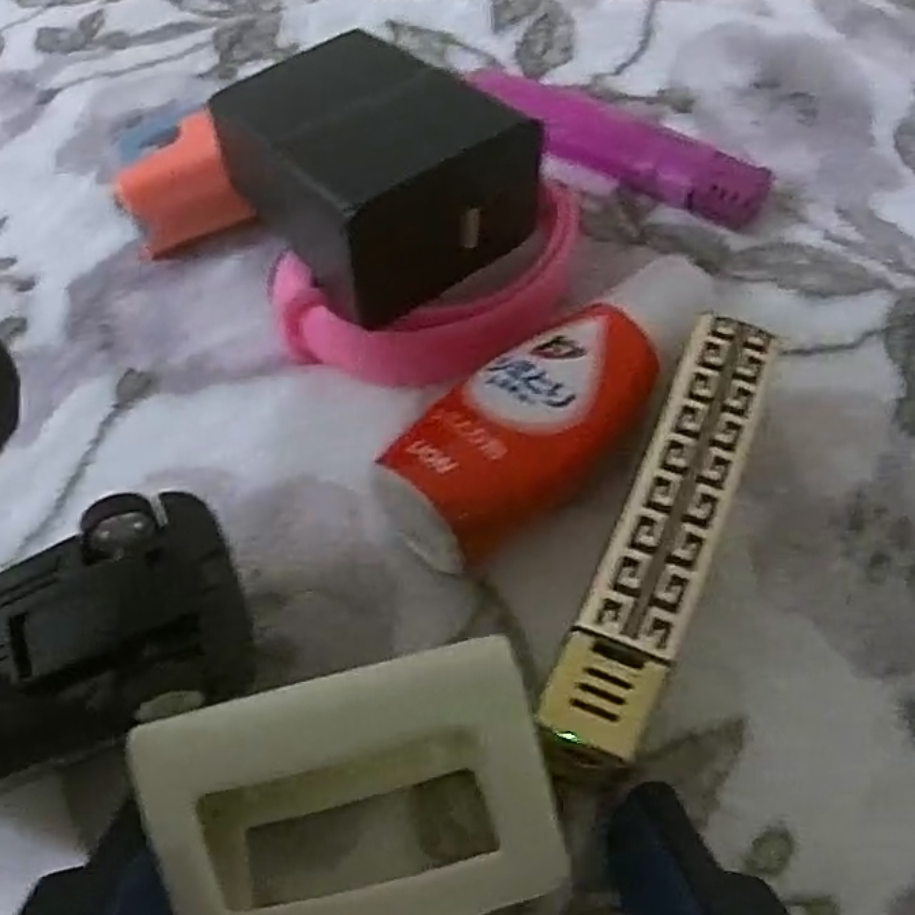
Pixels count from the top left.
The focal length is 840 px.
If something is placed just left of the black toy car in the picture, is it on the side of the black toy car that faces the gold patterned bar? No
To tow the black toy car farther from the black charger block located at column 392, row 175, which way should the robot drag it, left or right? Left
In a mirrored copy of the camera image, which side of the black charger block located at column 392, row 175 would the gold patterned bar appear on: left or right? Left
